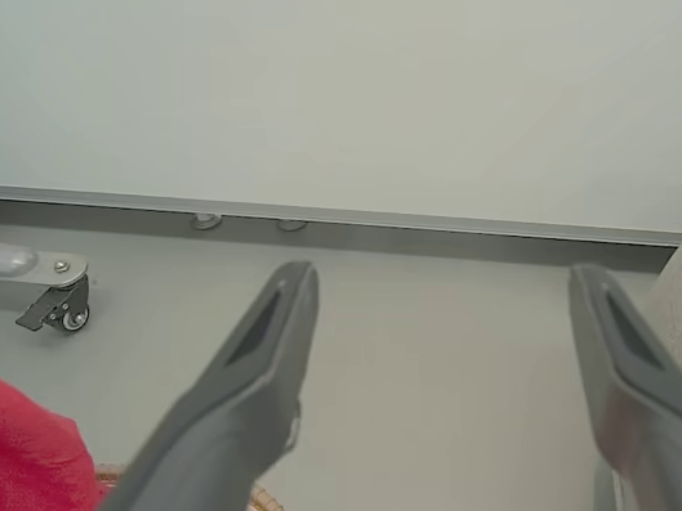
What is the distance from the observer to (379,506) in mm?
536

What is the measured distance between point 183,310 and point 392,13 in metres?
0.397

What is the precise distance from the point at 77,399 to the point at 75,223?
296 millimetres

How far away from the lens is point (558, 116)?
577mm

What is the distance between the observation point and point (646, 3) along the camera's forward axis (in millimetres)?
491

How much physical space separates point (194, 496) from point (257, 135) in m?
0.620

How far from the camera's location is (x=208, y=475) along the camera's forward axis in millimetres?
74

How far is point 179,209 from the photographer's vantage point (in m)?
0.762

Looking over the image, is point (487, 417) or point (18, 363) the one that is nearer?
point (487, 417)

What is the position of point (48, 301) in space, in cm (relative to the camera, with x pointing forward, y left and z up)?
(68.7, 29.7, -4.7)

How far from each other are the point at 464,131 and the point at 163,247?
413mm

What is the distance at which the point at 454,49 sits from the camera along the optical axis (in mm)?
556

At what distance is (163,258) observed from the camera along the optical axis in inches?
31.44

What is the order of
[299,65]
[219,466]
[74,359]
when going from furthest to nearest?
[74,359] → [299,65] → [219,466]

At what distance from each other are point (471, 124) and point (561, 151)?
9.5 cm

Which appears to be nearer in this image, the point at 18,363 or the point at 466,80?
the point at 466,80

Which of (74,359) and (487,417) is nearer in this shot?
(487,417)

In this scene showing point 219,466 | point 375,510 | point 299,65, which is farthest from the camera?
point 299,65

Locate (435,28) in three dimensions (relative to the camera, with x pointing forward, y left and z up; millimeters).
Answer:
(549, -85, 203)

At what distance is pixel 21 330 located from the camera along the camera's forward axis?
734 millimetres

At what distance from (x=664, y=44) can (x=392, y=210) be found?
0.320 meters

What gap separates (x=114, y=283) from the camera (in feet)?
2.544

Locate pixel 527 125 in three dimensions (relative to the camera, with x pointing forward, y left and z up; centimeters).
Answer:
(59.0, -18.3, 12.7)
